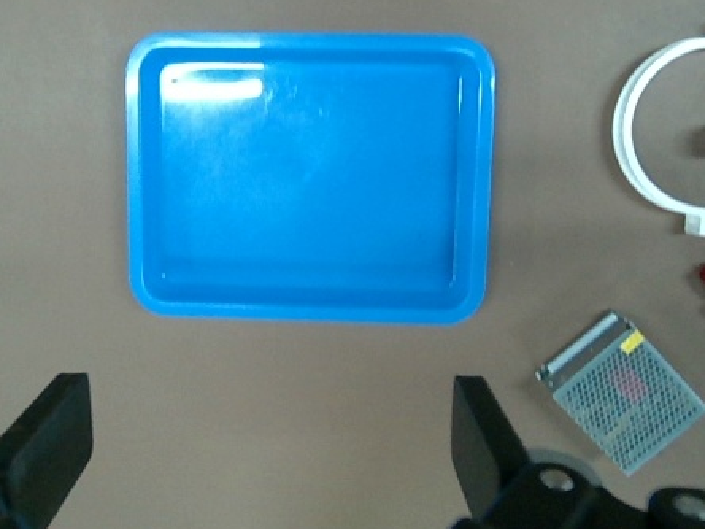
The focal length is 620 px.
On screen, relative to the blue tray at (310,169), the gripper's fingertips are lower.
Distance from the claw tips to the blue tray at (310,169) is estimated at 17.0 inches.
